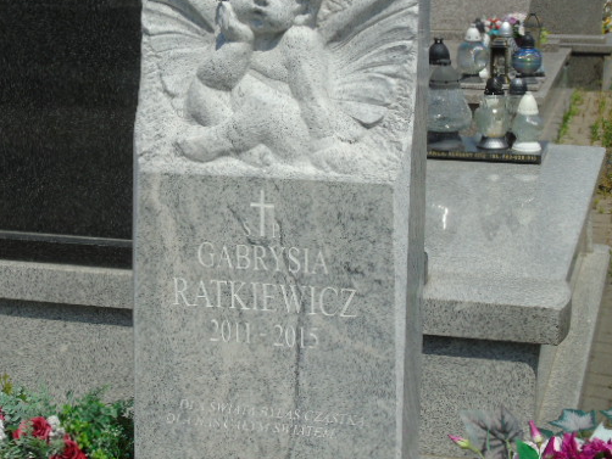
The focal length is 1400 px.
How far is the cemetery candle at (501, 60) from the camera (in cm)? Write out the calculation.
Endpoints: (505, 38), (503, 84)
Real span ~ 24.7 cm
Span in the image = sqrt((505 - 503)**2 + (84 - 38)**2) = 46 px
Distance from the camera = focal length * real span / span in the image = 1400 * 24.7 / 46 = 751.7 cm
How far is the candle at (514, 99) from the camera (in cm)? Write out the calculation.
Endpoints: (516, 74), (510, 126)
Real span ~ 19.8 cm
Span in the image = sqrt((516 - 510)**2 + (126 - 74)**2) = 52 px
Distance from the camera = focal length * real span / span in the image = 1400 * 19.8 / 52 = 533.1 cm
